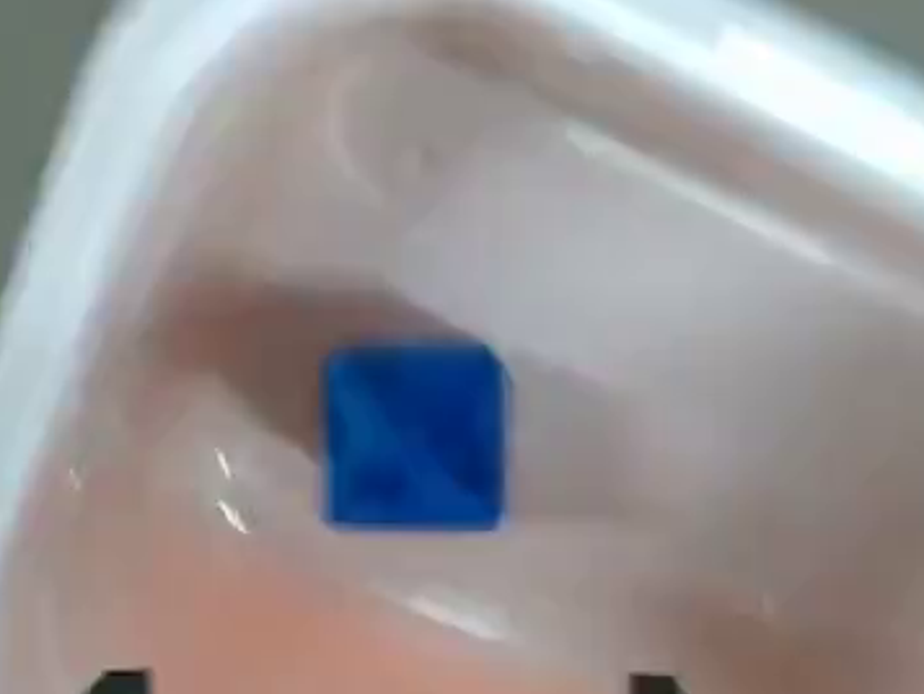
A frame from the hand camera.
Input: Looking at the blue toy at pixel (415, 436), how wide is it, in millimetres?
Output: 57
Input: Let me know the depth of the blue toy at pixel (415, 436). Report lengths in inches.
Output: 12.1
